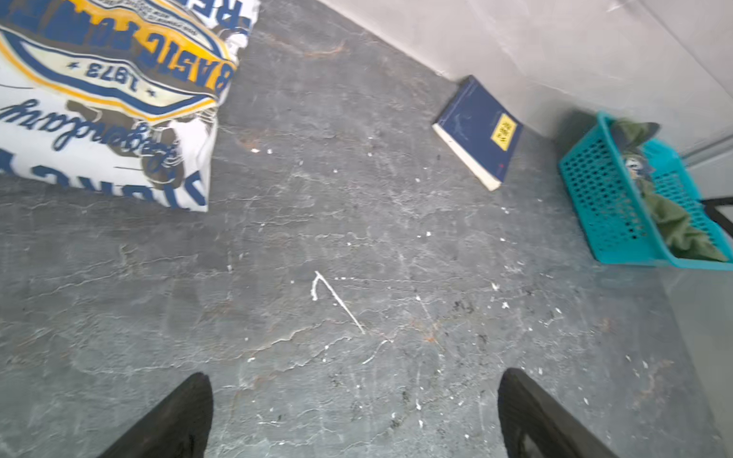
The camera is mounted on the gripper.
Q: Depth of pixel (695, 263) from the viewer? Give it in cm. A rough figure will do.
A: 52 centimeters
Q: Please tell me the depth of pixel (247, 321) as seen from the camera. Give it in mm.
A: 254 millimeters
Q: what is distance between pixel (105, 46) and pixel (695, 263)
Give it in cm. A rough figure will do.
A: 78 centimeters
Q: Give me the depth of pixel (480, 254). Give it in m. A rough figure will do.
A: 0.43 meters
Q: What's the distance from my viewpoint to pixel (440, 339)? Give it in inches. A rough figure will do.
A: 14 inches
